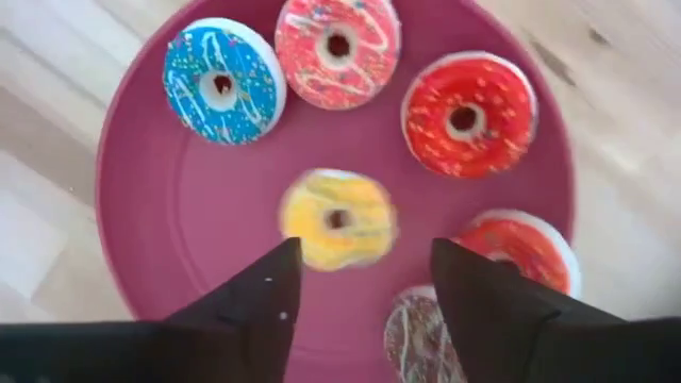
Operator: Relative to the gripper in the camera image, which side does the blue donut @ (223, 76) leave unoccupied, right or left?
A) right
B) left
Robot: A
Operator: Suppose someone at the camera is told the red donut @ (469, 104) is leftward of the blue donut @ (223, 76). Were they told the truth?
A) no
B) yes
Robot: A
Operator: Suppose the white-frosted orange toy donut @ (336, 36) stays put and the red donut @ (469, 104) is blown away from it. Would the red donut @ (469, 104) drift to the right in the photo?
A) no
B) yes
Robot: B
